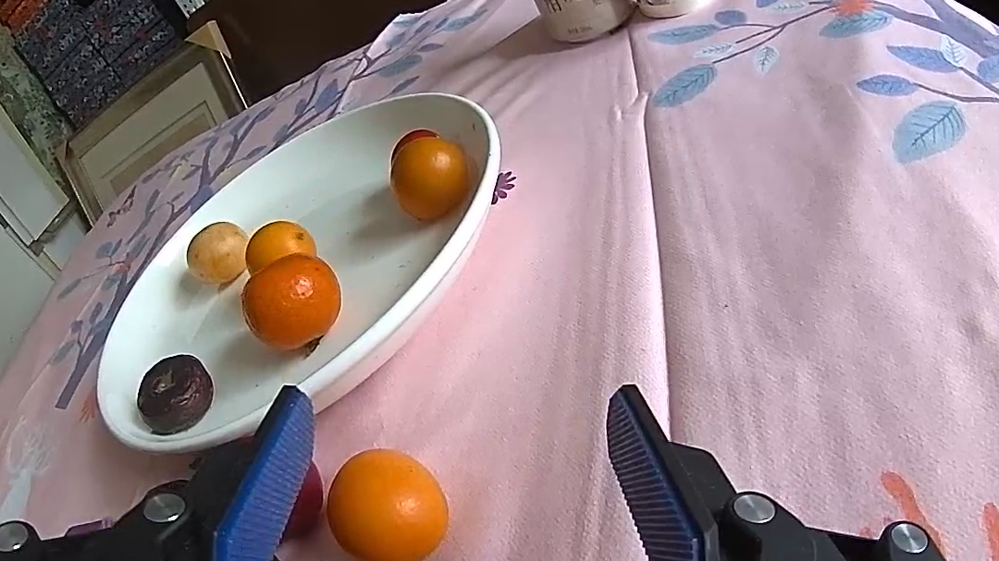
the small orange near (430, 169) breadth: 3.7 centimetres
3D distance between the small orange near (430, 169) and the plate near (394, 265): 4.8 centimetres
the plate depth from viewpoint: 26.6 centimetres
